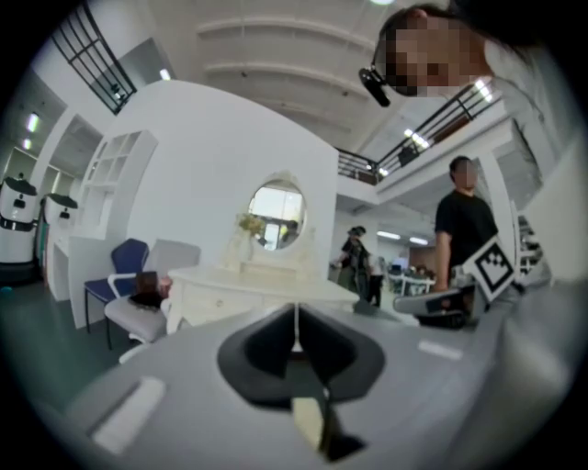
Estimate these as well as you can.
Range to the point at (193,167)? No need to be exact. The camera's distance to the point at (193,167) comes out to 98 cm.
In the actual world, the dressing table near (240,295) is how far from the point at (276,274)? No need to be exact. Taking depth into account, the dressing table near (240,295) and the point at (276,274) are 37 cm apart.
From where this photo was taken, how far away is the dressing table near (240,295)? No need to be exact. Looking through the camera, the dressing table near (240,295) is about 57 cm away.
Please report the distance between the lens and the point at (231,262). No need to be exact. The point at (231,262) lies at roughly 83 cm from the camera.
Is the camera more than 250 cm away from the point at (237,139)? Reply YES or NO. NO
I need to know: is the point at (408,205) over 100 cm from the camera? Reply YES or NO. YES
